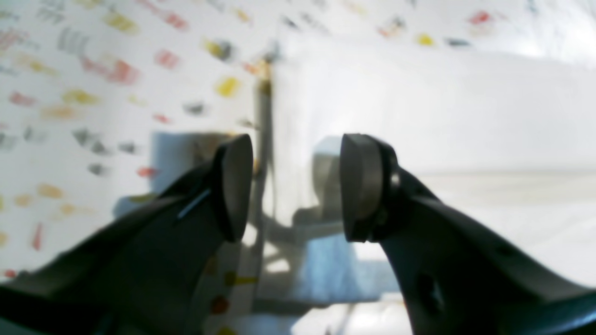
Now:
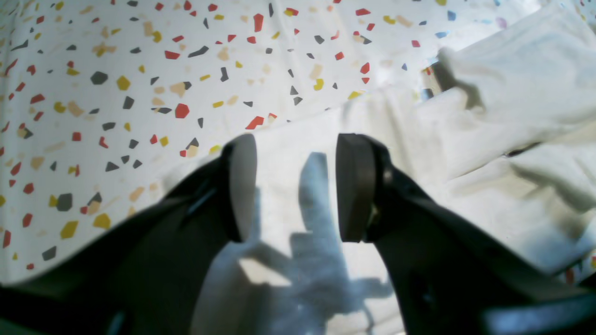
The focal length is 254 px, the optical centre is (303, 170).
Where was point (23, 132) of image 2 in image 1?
out of view
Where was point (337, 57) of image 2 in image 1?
out of view
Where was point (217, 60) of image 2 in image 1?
out of view
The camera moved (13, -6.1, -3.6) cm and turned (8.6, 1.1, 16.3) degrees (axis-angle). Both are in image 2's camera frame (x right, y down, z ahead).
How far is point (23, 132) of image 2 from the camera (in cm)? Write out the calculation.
In image 1: out of view, so can't triangulate
Depth by eye ≈ 20.6 cm
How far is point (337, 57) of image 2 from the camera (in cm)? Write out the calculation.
In image 1: out of view, so can't triangulate
Depth by eye ≈ 22.5 cm
